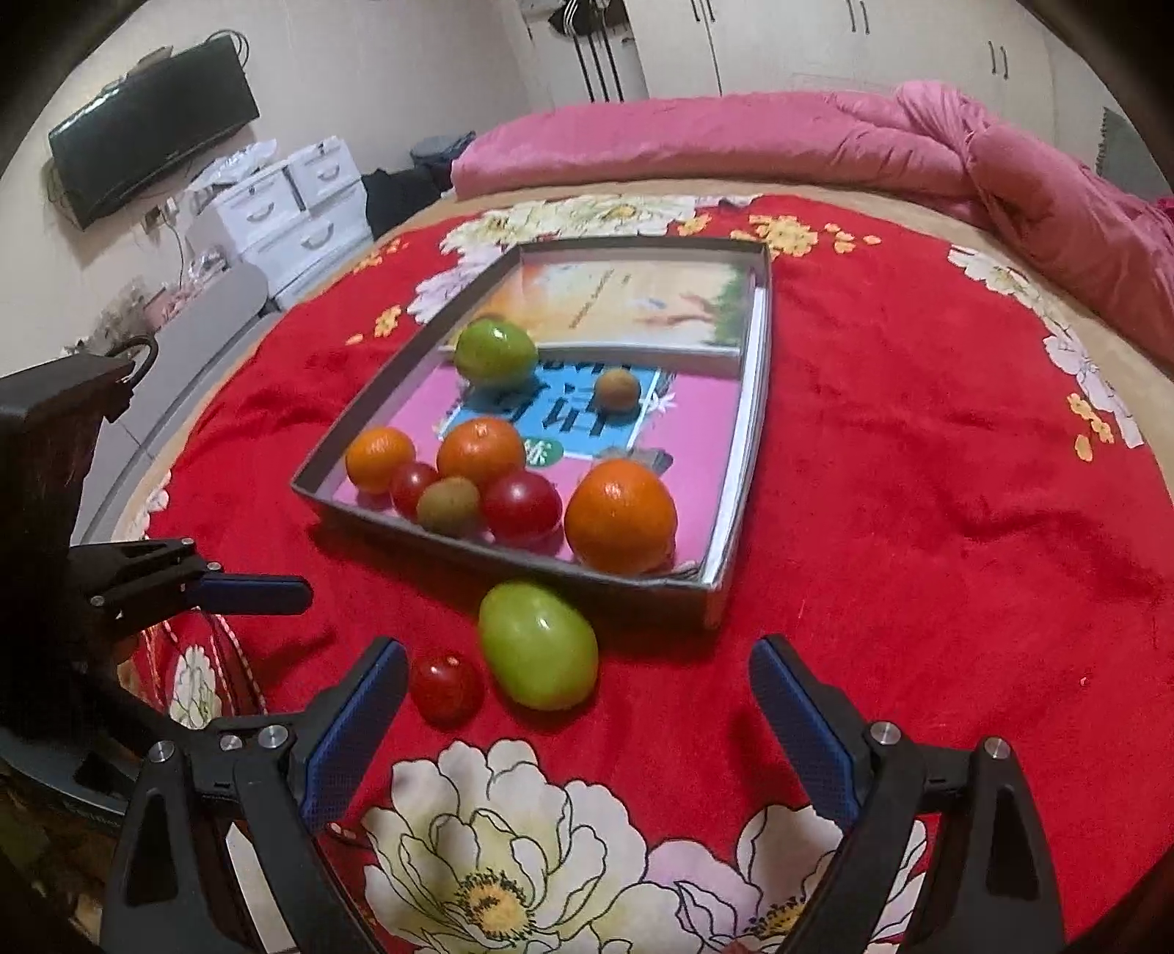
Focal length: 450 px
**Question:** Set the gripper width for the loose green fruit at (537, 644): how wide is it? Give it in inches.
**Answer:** Around 1.6 inches, I'd say.

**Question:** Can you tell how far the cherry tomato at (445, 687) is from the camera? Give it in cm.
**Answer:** The depth is 15.3 centimetres.

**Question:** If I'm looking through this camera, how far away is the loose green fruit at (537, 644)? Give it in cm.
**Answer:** Depth: 14.2 centimetres.

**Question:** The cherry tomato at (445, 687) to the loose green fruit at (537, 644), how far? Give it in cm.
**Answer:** It's about 4.3 centimetres.

